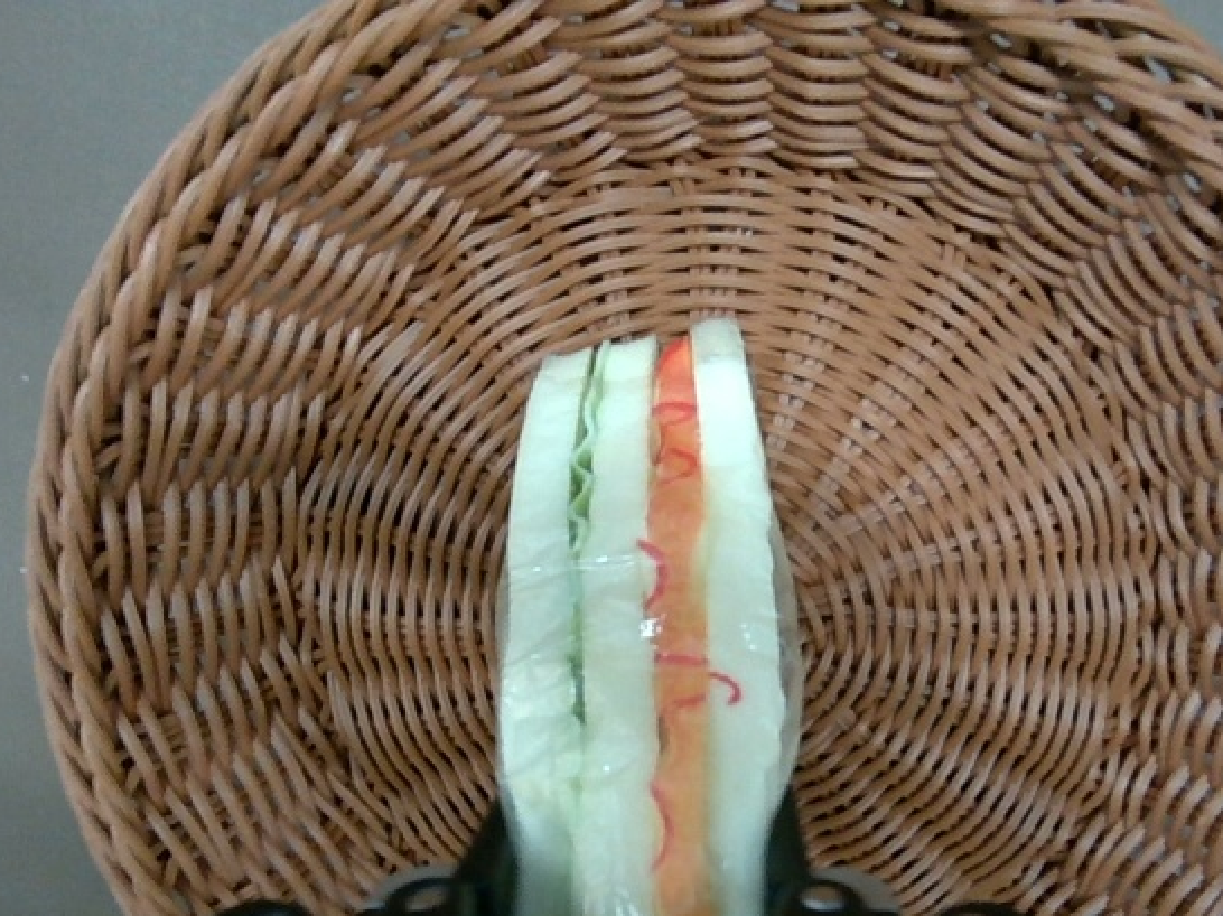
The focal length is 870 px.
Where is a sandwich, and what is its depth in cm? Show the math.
Location: (643, 740)
Opposite edges: (500, 692), (798, 704)
Size in the image = sqrt((798 - 500)^2 + (704 - 692)^2) = 298 px
Physical size ≈ 4.9 cm
Depth = focal length * physical size / size in the image = 870 * 4.9 / 298 = 14.3 cm
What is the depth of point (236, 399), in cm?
19.8
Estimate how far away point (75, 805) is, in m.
0.194
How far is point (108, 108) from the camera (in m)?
0.220
